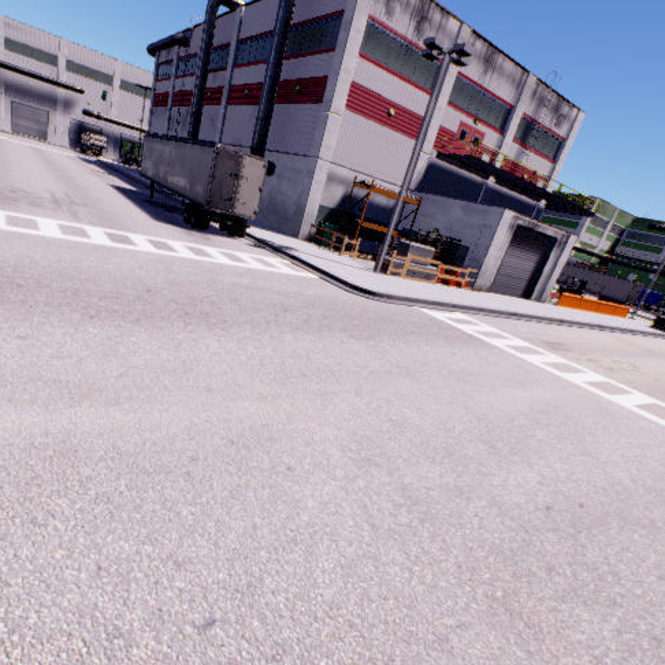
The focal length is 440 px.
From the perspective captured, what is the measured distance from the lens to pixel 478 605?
381 centimetres

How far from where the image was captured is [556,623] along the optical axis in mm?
3890

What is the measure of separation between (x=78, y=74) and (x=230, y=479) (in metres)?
88.7

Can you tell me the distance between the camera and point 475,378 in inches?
422

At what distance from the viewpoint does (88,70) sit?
2829 inches

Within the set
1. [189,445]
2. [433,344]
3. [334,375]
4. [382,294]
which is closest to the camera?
[189,445]

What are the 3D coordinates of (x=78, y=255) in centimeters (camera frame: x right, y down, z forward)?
(-666, -199, 1121)

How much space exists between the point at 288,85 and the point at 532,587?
3317 cm

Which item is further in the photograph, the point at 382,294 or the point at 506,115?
the point at 506,115

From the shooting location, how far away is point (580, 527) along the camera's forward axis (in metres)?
5.60

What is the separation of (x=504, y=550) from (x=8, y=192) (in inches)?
832

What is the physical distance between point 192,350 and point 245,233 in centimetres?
1695

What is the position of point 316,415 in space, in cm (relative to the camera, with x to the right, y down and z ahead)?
(-25, 125, 643)

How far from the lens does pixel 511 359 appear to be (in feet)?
45.4

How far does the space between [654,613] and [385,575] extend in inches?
114

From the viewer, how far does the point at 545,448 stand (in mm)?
7781

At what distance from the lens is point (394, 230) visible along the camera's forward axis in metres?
31.5

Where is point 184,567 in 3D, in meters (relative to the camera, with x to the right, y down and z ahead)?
(-1.18, 1.86, 3.24)

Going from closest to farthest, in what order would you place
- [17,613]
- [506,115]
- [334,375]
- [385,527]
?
[17,613], [385,527], [334,375], [506,115]

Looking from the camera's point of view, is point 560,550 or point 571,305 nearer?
point 560,550

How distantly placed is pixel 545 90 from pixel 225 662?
43.4 m

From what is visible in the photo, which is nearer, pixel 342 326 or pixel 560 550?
pixel 560 550

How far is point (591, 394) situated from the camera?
12.4 meters
